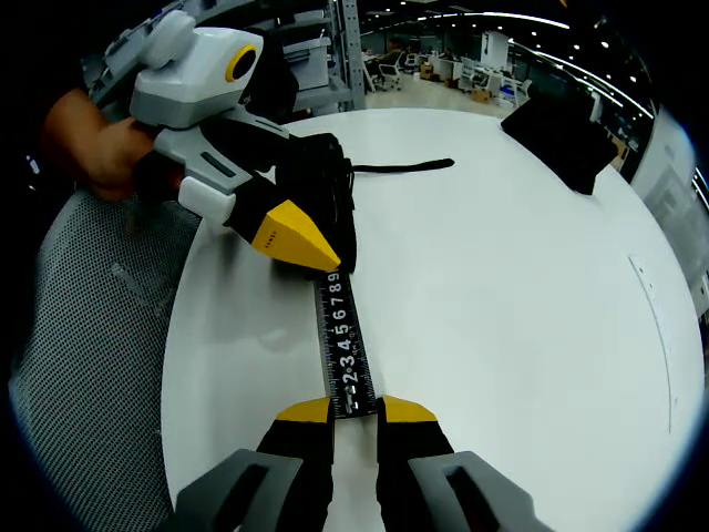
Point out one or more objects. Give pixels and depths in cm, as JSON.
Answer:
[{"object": "blade", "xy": [342, 349], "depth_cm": 12.0}, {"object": "case", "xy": [324, 183], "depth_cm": 14.7}]

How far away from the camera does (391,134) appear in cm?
31.6

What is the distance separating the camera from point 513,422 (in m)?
0.104

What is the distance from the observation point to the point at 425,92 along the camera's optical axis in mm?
2568

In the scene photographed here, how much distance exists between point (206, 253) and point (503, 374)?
27.5 cm

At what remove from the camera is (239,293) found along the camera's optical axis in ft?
0.569

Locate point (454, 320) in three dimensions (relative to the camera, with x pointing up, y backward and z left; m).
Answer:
(-0.026, -0.144, -0.065)

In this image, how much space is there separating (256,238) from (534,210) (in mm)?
267

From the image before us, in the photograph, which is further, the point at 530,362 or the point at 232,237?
the point at 232,237

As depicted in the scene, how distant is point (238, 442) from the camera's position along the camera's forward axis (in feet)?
0.370

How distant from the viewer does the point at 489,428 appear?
105 millimetres

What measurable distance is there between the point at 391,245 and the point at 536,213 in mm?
173

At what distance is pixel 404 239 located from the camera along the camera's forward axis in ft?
0.620

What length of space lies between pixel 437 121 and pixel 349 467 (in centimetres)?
49.9

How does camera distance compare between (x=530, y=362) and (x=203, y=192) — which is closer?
(x=203, y=192)

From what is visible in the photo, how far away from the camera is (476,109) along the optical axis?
2173 mm

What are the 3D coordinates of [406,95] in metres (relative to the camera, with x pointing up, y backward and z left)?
(2.574, -2.468, -0.690)

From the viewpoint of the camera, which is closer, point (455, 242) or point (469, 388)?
point (469, 388)
